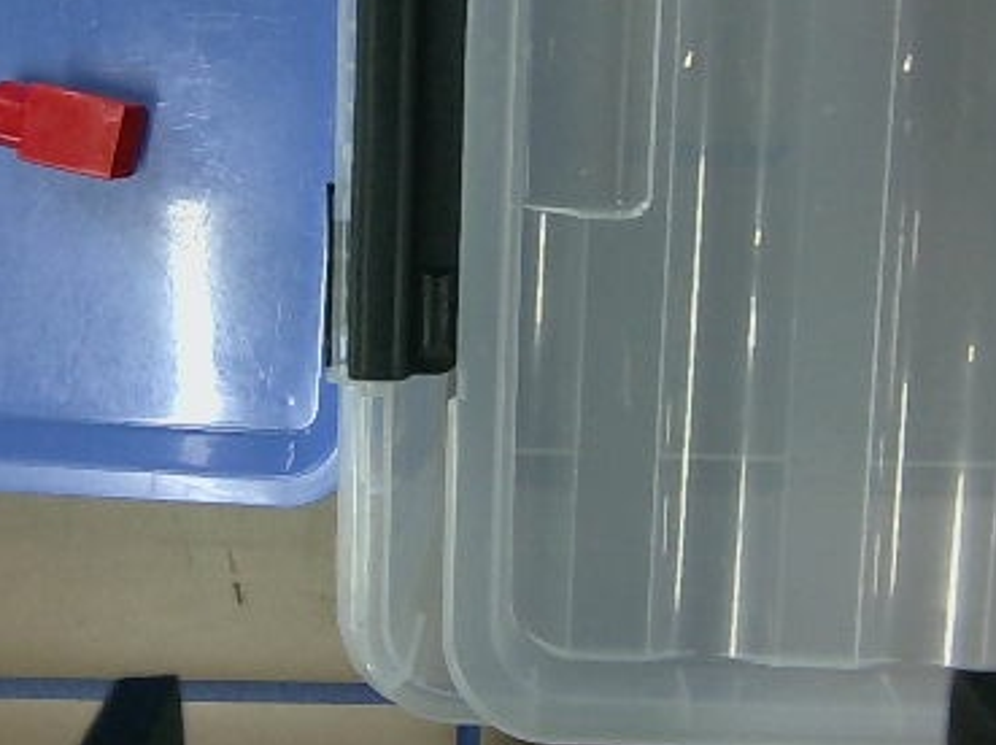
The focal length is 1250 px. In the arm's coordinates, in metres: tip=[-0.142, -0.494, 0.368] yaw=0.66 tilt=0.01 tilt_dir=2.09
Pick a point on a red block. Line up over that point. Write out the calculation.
Red block: pixel (71, 130)
Going straight down, the gripper lands at: (505, 289)
Gap right in the picture ≈ -0.171 m
Gap up in the picture ≈ 0.068 m
Picture right, in the arm's axes = (cos(yaw), sin(yaw)) = (cos(0.66), sin(0.66)) = (0.790, 0.613)
Picture up, in the arm's axes = (-sin(yaw), cos(yaw)) = (-0.613, 0.790)
Move = gap right · picture right + gap up · picture up = -0.171 · (0.790, 0.613) + 0.068 · (-0.613, 0.790) = (-0.177, -0.051) m
New position = tip + move = (-0.142, -0.494) + (-0.177, -0.051) = (-0.319, -0.545) m
Distance to move = √((-0.177)² + (-0.051)²) = 0.184 m
Lined up to begin with (within 0.02 m)? 0.184 ≥ 0.02, so no
